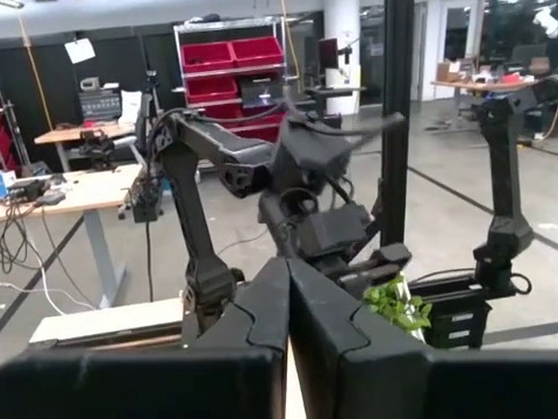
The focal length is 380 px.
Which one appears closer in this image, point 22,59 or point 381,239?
point 381,239

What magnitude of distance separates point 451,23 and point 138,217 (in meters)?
5.499

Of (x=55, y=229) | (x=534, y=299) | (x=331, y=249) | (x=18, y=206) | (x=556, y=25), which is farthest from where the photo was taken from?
(x=556, y=25)

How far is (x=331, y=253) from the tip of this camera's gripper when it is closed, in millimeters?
260

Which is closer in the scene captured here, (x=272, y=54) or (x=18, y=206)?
(x=18, y=206)

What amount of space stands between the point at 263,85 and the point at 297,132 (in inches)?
169.57

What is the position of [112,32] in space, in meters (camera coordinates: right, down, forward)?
(-1.942, -2.060, 4.237)

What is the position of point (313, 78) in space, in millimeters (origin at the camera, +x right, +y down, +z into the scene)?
(387, -1516, 4411)

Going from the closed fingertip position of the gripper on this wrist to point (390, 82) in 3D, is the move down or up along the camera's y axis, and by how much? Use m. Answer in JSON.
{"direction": "up", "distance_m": 0.221}

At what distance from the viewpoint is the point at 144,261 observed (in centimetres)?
283.5

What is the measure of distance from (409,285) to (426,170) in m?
3.852

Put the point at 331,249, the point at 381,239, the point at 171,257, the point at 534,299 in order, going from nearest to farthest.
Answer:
the point at 331,249
the point at 381,239
the point at 534,299
the point at 171,257

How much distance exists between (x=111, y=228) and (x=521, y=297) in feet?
10.501

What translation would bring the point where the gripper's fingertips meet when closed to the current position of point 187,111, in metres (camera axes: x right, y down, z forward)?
(-0.146, -0.174, 0.471)

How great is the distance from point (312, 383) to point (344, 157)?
0.304 metres

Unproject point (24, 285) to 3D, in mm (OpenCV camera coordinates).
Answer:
(-1826, 548, 2557)

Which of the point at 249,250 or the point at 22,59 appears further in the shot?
the point at 22,59

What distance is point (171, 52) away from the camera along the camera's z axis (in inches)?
169.92

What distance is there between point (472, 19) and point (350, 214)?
6.277 m

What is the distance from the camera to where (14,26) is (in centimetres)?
411.3

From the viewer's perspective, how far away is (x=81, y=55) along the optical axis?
425.3 centimetres

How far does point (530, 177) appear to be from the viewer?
3.945 metres

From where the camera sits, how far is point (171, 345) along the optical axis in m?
0.722

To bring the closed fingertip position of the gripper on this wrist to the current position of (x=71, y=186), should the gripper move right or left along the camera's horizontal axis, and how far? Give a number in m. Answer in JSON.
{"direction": "left", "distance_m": 1.203}

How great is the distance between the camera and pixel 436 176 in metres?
4.203

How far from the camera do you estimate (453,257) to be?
2656mm

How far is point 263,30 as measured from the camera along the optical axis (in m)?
4.552
